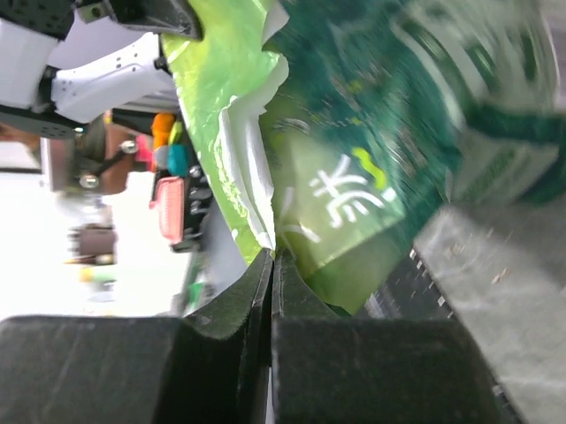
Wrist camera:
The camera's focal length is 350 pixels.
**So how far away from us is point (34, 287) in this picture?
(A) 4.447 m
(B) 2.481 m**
(B) 2.481 m

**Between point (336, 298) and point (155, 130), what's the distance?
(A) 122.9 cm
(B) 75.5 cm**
(B) 75.5 cm

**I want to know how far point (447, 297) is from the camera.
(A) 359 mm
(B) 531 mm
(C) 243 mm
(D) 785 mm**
(C) 243 mm

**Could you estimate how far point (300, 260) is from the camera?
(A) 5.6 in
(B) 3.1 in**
(A) 5.6 in

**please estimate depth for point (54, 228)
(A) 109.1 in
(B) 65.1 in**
(A) 109.1 in

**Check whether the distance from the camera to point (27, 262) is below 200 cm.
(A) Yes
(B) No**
(B) No

